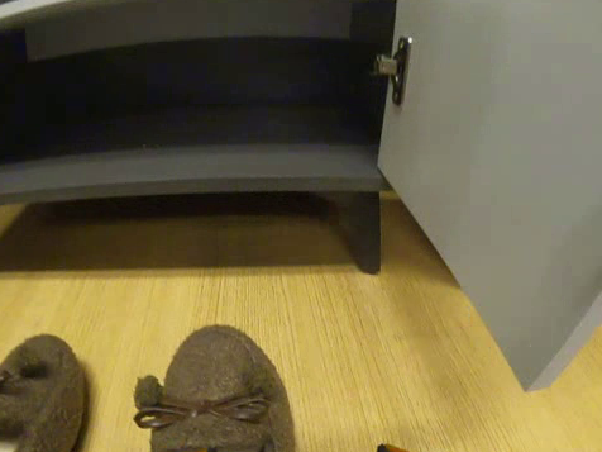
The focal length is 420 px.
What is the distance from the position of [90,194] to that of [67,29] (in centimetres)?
41.7

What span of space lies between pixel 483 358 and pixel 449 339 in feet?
0.134

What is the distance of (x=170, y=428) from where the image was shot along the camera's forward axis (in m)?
0.193

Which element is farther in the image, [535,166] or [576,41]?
[535,166]

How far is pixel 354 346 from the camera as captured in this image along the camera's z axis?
1.141 ft

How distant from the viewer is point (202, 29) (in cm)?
55.4

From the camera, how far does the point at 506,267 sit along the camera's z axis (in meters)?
0.182

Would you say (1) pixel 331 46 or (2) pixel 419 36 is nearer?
(2) pixel 419 36

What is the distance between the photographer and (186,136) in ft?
1.474

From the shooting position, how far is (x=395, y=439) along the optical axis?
258 mm

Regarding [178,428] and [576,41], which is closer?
[576,41]

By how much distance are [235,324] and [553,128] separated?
0.316 meters

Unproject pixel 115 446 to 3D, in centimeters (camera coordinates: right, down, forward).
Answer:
(-13.6, 17.9, 23.0)

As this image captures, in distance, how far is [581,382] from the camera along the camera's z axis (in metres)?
0.302

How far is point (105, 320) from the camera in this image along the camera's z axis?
348 mm

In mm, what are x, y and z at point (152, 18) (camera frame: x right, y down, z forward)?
(-227, -378, 527)

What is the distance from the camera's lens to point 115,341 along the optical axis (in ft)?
1.070

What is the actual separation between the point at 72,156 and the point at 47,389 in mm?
293

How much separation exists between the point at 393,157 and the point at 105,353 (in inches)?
12.68

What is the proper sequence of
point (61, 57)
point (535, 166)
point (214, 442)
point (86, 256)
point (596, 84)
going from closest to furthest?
point (596, 84)
point (535, 166)
point (214, 442)
point (86, 256)
point (61, 57)

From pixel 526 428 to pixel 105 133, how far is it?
0.584 meters

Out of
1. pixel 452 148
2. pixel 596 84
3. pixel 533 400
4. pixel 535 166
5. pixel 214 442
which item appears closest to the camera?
pixel 596 84

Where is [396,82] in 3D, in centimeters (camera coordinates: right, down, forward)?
(8.1, -13.9, 31.8)
